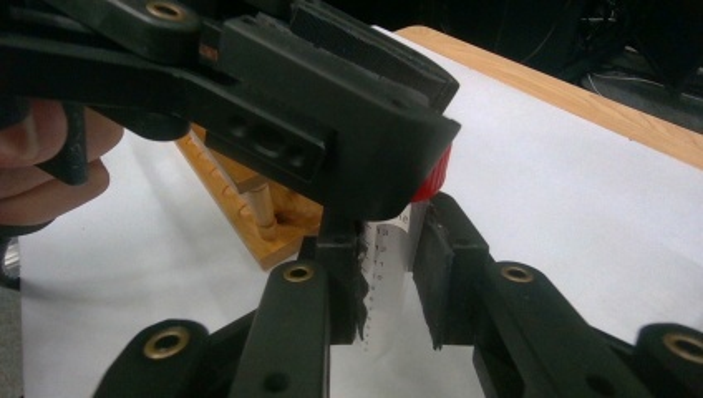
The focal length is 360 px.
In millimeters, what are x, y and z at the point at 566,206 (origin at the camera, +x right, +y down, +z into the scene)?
(173, 7, 288)

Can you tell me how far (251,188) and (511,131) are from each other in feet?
0.90

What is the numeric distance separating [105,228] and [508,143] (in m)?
0.37

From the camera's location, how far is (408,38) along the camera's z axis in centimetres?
58.3

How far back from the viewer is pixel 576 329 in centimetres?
6.5

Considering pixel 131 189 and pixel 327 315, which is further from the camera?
pixel 131 189

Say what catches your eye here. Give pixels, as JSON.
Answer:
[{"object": "clear tube", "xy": [390, 274]}]

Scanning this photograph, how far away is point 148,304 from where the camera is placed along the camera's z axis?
0.24 m

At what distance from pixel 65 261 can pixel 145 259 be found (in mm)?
63

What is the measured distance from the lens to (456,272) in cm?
8.7

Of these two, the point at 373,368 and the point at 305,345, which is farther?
the point at 373,368

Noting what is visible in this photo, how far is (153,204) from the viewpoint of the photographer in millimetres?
313

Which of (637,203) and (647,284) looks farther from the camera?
(637,203)

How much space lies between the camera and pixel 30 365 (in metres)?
0.22

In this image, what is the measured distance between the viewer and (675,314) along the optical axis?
0.22 metres

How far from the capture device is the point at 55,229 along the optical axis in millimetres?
296

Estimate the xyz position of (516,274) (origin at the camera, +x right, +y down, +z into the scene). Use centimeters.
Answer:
(3.9, 1.8, 8.4)

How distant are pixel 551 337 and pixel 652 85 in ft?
6.87
